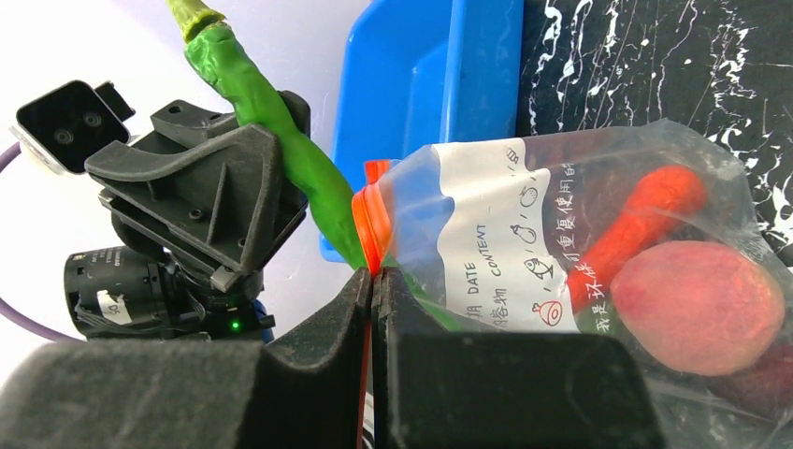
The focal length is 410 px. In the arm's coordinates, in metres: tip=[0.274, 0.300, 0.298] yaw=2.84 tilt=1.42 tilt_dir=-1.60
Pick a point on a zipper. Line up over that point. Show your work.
Zipper: at (372, 220)
Spot straight below the gripper: (452, 286)
Gap right in the image: about 0.013 m, after correcting for the viewing angle (in raw pixels, the point is left of the landing spot)
Gap up in the image: about 0.017 m
Image right, in the arm's axes = (cos(yaw), sin(yaw)) = (cos(2.84), sin(2.84)) = (-0.955, 0.297)
Image up, in the arm's axes = (-sin(yaw), cos(yaw)) = (-0.297, -0.955)
Move = gap right * image right + gap up * image up = 0.013 * (-0.955, 0.297) + 0.017 * (-0.297, -0.955) = (-0.017, -0.012) m
Target = tip + move = (0.274, 0.300) + (-0.017, -0.012) = (0.257, 0.288) m
Distance to move = sqrt((-0.017)^2 + (-0.012)^2) = 0.021 m
Already lined up (within 0.02 m)? 0.021 >= 0.02, so no
